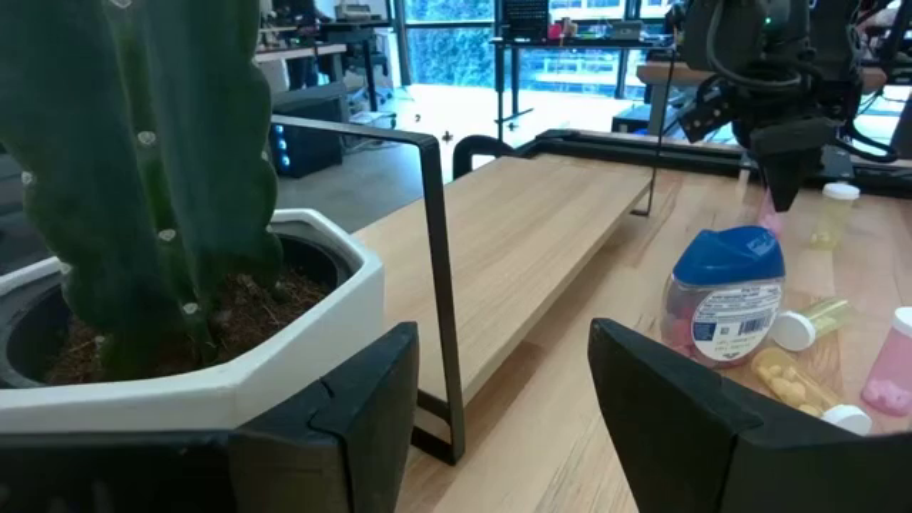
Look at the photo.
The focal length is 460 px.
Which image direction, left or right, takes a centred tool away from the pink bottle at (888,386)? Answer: left
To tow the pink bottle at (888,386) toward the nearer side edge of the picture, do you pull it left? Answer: no
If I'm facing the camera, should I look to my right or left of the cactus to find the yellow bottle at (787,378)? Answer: left
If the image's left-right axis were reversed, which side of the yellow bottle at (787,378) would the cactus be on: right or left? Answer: right
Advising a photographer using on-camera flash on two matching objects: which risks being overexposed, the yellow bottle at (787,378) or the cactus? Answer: the cactus
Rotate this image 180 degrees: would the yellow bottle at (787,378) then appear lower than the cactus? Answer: no
